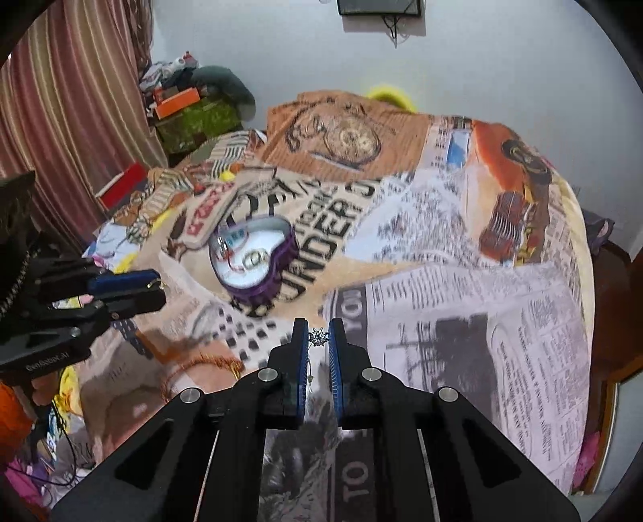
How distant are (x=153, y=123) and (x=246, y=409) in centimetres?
192.2

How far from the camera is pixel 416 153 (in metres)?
0.503

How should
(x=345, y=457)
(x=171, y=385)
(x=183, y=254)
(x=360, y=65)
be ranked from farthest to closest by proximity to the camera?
(x=360, y=65) → (x=183, y=254) → (x=171, y=385) → (x=345, y=457)

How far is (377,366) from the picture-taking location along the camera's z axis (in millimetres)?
166

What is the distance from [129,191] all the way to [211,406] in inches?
50.93

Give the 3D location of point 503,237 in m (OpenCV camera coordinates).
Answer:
(0.264, -0.040, 0.269)

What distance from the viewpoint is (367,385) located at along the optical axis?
74 mm

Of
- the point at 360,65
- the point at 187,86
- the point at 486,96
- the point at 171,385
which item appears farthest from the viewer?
the point at 187,86

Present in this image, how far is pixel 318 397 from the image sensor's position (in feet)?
0.499

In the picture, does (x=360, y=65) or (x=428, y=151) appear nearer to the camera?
(x=428, y=151)

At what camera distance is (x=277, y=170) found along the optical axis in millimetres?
513

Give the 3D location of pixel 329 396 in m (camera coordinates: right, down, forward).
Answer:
(0.011, 0.088, 0.152)

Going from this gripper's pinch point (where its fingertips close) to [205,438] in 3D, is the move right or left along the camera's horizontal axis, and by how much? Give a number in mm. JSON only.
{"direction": "left", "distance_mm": 33}

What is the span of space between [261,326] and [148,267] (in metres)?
0.257

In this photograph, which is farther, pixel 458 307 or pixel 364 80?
pixel 364 80

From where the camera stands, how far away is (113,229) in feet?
2.182

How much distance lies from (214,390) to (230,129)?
5.860 ft

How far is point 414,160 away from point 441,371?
0.479 metres

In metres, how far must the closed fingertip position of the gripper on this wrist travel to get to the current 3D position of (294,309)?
0.080

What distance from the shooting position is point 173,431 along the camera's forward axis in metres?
0.049

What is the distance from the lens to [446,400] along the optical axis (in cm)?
6.2

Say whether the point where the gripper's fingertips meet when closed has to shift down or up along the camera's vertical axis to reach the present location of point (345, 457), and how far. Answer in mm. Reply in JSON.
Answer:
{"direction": "down", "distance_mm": 82}

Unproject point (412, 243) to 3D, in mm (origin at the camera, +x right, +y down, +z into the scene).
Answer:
(108, -25, 253)

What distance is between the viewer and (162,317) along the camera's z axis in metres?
0.241

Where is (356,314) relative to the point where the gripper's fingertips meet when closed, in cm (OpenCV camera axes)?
(3.2, 0.0, 5.5)

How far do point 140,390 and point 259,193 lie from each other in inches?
12.29
